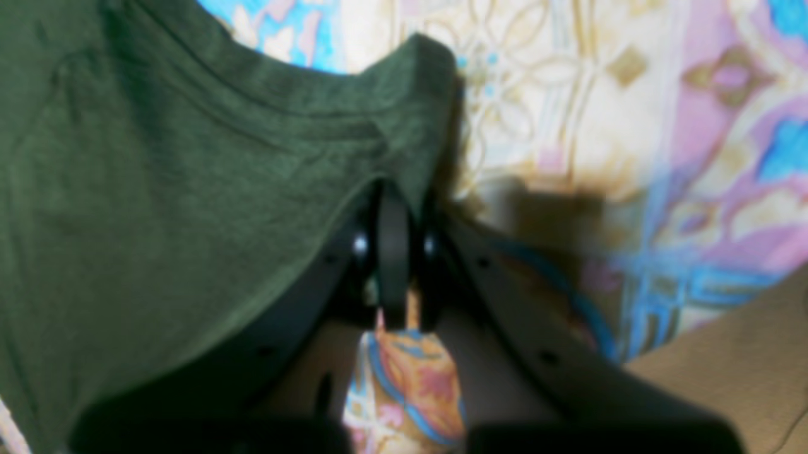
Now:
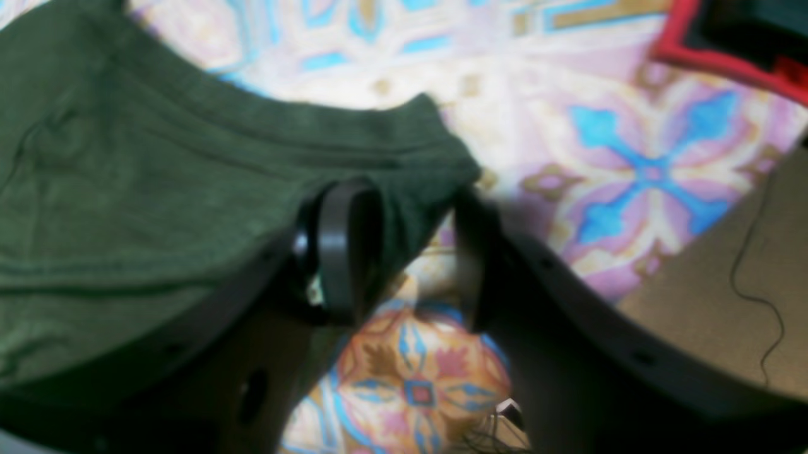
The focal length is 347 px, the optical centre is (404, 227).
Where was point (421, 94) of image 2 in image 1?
out of view
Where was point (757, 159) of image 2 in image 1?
out of view
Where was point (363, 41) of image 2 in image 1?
out of view
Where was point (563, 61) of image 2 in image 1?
out of view
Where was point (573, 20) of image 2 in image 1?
out of view
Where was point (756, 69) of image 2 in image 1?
out of view
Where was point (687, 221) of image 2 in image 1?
out of view
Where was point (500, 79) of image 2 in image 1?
out of view
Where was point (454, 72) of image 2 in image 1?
out of view
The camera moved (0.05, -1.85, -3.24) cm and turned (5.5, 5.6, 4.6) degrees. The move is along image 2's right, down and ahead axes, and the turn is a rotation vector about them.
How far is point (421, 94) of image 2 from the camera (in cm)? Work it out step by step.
Same point in image 1: out of view, so can't triangulate
Estimated depth ≈ 12.9 cm
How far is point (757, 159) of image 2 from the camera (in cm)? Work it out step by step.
Same point in image 1: out of view, so can't triangulate
Estimated depth ≈ 10.7 cm
